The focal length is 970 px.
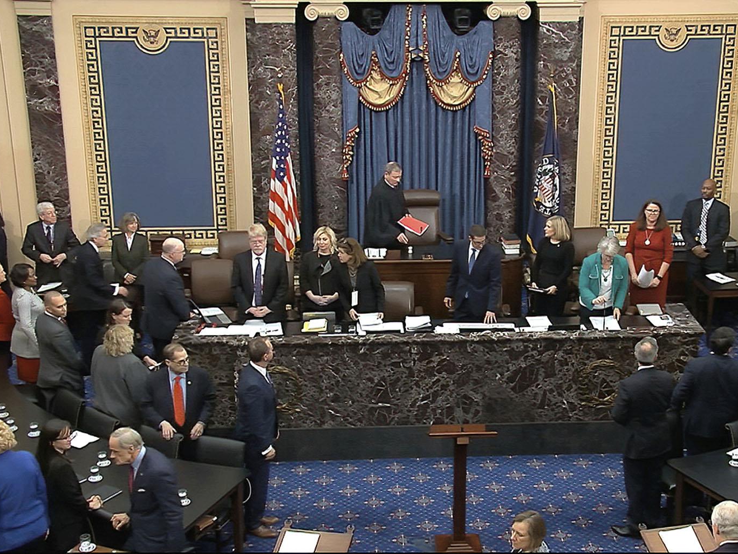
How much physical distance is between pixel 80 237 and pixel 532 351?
19.6 ft

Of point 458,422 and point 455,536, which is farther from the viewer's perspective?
point 458,422

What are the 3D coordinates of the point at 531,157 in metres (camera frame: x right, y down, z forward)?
(1.91, -1.41, 11.28)

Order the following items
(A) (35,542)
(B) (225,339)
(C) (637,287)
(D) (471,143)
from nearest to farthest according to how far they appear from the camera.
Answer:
(A) (35,542), (B) (225,339), (C) (637,287), (D) (471,143)

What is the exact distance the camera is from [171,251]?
8.15 meters

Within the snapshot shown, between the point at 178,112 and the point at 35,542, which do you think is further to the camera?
the point at 178,112

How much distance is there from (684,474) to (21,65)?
8.25 m

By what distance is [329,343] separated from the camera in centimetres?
781

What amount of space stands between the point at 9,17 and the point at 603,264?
6.89 metres

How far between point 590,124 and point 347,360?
498 cm

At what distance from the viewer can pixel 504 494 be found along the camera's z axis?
24.6 feet

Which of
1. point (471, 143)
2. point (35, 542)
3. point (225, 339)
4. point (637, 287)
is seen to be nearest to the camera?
point (35, 542)

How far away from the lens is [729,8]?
10.8 m

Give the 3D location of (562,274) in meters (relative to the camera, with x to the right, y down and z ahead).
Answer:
(1.86, -0.02, 9.21)

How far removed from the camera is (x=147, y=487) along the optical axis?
565 cm

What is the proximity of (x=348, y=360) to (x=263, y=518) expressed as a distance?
1.44 metres

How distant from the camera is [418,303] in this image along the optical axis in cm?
1013

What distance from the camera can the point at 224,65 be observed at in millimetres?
11010

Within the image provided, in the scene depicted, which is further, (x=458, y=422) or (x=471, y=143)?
(x=471, y=143)

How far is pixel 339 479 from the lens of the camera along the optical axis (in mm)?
7815

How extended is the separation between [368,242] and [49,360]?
154 inches

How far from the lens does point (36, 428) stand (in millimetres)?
7078

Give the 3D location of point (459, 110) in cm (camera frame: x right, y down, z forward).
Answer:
(105, -193, 1122)
